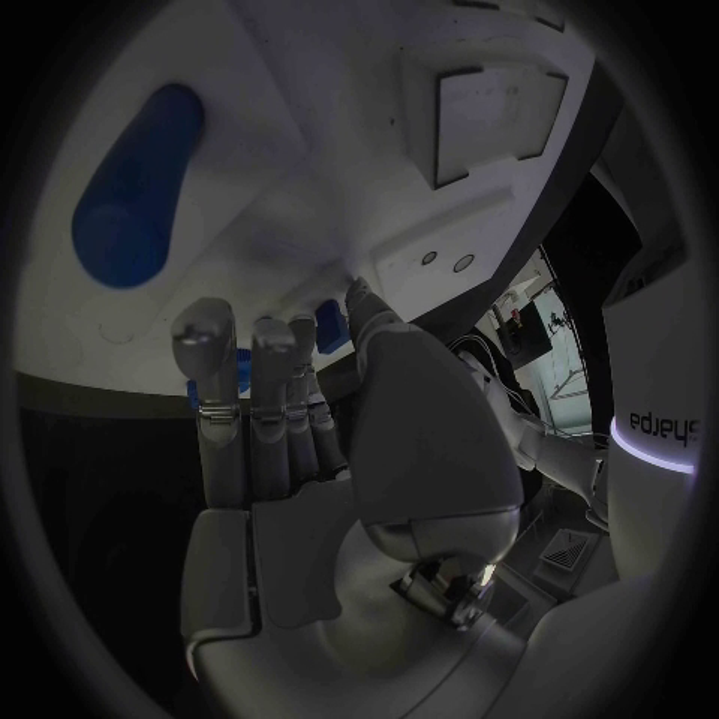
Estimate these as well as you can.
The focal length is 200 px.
### Please compare the surface at 352,155 and the surface at 475,207 and say which is nearer to the camera.
surface at 352,155

### Give an estimate of the distance between the surface at 253,285 and the surface at 352,155. Use centimeters. No need to be exact. Leave out the unit.
8

### Distance of the surface at 475,207 relative to the surface at 438,303? Use centimeters. No need to be exact. Leave out the unit.
14

### The surface at 375,246 nearer to the lens than the surface at 297,207? Answer yes or no.
no

